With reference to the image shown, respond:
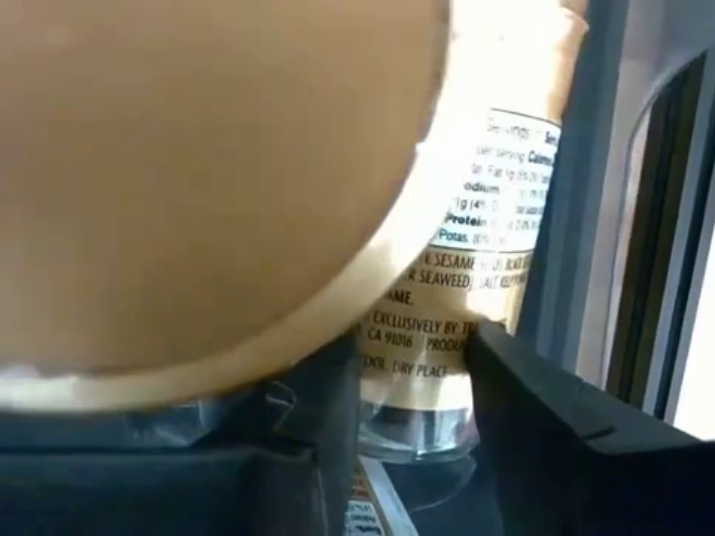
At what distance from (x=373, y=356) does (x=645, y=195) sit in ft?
0.420

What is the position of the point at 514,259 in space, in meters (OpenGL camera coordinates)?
(0.033, 0.002, -0.100)

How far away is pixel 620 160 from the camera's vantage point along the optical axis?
15.4 cm

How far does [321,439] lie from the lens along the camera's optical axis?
0.207 ft

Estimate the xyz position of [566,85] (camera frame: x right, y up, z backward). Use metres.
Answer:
(0.043, 0.037, -0.097)

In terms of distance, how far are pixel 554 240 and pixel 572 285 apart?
0.019 m

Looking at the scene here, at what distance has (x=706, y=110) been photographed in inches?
6.45

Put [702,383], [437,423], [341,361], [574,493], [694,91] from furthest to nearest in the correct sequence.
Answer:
[702,383], [694,91], [437,423], [341,361], [574,493]

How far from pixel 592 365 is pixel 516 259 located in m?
0.100

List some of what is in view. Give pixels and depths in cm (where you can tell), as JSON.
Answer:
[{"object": "tan lid", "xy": [158, 166]}, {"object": "labelled jar", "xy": [477, 224], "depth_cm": 9.5}]

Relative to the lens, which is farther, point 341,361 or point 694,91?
point 694,91

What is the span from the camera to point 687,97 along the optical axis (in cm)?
16.2

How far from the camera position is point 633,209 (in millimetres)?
162

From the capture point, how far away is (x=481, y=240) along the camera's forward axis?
0.315 feet

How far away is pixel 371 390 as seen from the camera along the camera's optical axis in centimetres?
10.4

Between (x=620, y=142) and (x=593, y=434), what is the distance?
0.123 meters

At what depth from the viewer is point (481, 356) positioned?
0.093 m

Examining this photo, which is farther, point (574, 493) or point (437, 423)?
point (437, 423)
